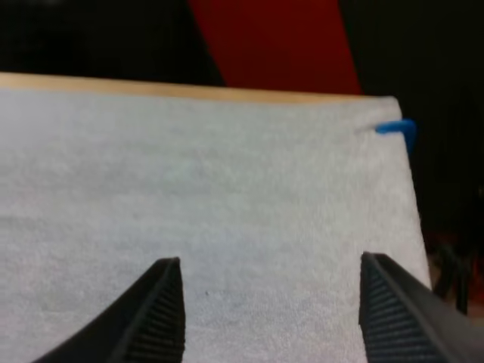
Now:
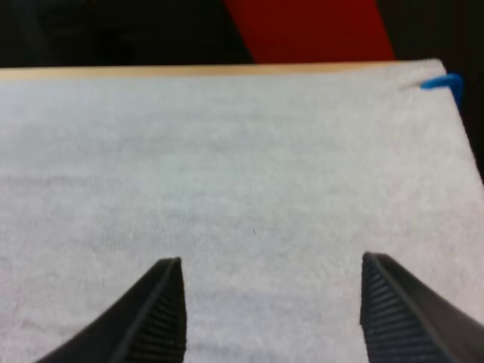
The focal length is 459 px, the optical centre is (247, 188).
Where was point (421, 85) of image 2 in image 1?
[376, 128]
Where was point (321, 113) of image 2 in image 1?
[279, 152]
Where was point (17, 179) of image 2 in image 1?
out of view
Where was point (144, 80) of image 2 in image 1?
[100, 94]
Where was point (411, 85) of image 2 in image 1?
[366, 127]
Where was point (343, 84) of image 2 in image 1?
[302, 119]
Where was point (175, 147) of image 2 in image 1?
[130, 181]
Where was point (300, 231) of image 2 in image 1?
[252, 291]
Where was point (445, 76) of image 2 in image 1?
[400, 120]
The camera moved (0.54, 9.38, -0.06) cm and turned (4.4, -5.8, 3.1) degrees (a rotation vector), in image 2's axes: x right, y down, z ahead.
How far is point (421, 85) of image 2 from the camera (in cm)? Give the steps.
Same point in image 1: (376, 128)
Lens distortion: small
Corrected for the turn = (376, 128) rotated by (-4.4, 5.8, -3.1) degrees = (424, 154)
Parallax in y = 154 - 85 = 69 px
Pixels from centre = 154 - 188 = -34 px
Depth = (focal length * move down - pixels from centre * move ahead) / parallax = (459 * 9.38 - (-34) * (-0.06)) / 69 = (4305.42 - 2.04) / 69 = 4303.38 / 69 = 62.4 cm
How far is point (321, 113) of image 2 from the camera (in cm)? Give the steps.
Same point in image 1: (279, 152)
Lens distortion: small
Corrected for the turn = (279, 152) rotated by (-4.4, 5.8, -3.1) degrees = (325, 184)
Parallax in y = 184 - 113 = 71 px
Pixels from centre = 184 - 188 = -4 px
Depth = (focal length * move down - pixels from centre * move ahead) / parallax = (459 * 9.38 - (-4) * (-0.06)) / 71 = (4305.42 - 0.24) / 71 = 4305.18 / 71 = 60.6 cm
